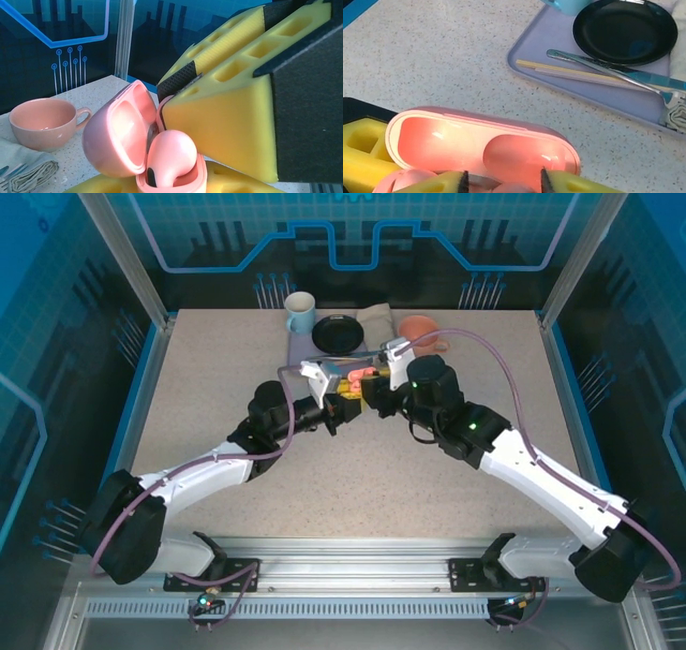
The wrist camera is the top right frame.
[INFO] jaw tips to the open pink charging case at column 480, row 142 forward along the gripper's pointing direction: 10mm
